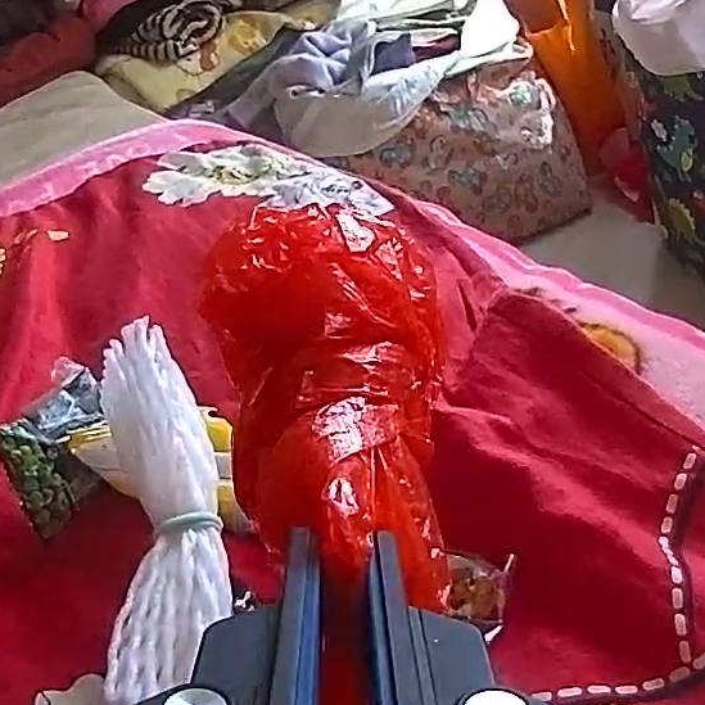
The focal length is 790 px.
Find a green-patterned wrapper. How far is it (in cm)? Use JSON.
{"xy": [44, 453], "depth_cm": 29.7}
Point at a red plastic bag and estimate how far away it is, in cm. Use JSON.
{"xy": [333, 392], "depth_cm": 15.2}
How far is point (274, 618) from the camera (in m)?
0.100
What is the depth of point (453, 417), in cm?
29.1
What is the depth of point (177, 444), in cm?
26.8
